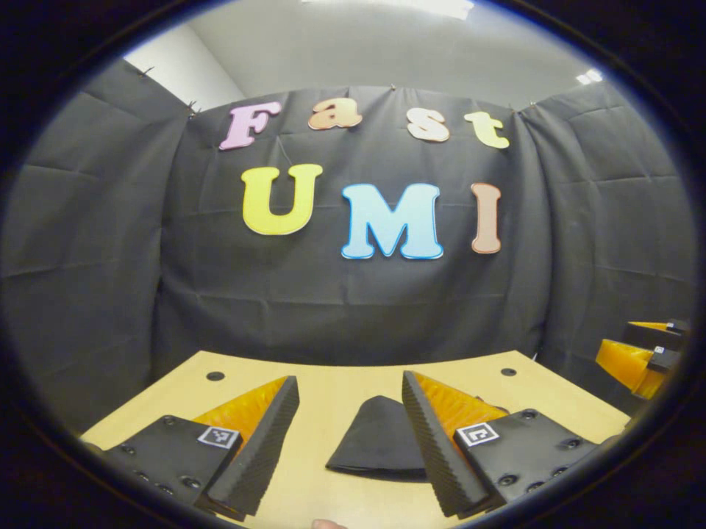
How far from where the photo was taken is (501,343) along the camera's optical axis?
672mm

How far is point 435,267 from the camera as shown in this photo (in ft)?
2.186

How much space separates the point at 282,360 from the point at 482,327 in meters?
0.664

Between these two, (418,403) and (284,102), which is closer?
(418,403)

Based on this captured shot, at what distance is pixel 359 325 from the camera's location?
0.672 meters

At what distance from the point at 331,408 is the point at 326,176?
689 millimetres

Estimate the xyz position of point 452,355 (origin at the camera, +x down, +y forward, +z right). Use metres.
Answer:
(0.336, 0.671, 0.330)

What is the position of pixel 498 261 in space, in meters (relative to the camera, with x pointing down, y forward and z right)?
(-0.015, 0.664, 0.474)

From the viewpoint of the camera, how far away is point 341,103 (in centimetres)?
66.3

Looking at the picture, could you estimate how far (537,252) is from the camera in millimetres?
656

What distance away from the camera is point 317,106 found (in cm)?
66.5

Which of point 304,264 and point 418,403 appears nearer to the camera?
point 418,403

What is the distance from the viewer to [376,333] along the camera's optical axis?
67.1cm

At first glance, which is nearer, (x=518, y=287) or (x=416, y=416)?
(x=416, y=416)

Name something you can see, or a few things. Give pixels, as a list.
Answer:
- jeans (382, 441)
- light wooden desk (334, 389)

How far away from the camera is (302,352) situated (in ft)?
2.212

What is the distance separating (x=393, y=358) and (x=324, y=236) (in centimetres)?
47.3

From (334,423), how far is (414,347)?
40.9 centimetres
